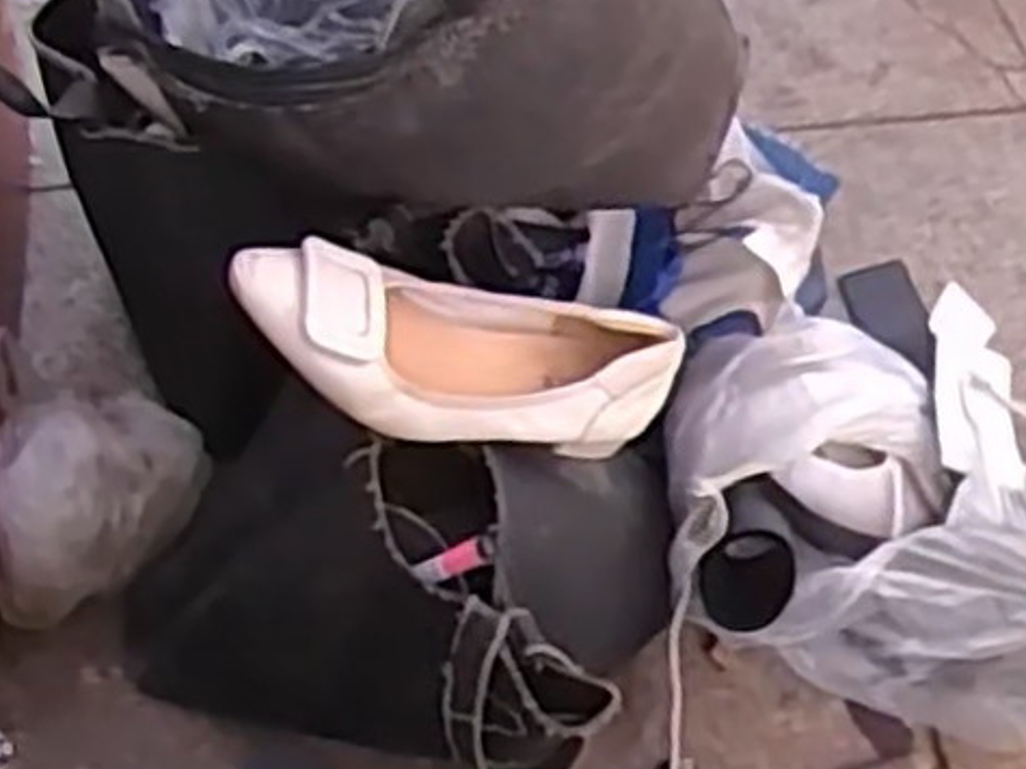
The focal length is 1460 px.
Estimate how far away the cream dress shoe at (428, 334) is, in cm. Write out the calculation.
Edges: (230, 287), (670, 394)
True size across the line of sight: about 23.2 cm
Size in pixels = sqrt((670 - 230)^2 + (394 - 287)^2) = 453 px
Distance from the camera = focal length * true size / size in pixels = 1460 * 23.2 / 453 = 74.8 cm
